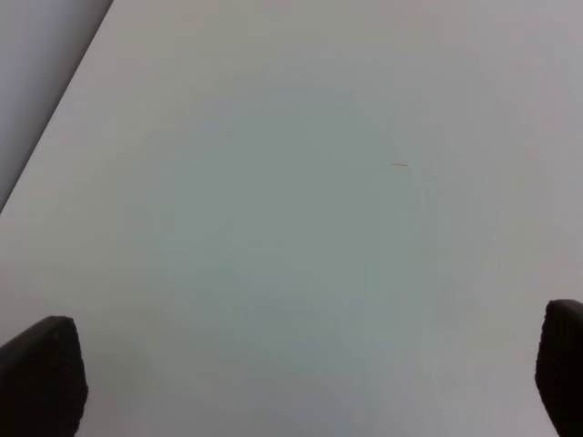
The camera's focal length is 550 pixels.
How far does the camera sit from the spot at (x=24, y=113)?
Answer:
47.0 centimeters
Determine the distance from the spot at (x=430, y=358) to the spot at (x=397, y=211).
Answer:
11.3 centimeters
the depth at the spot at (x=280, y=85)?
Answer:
48.5 centimeters
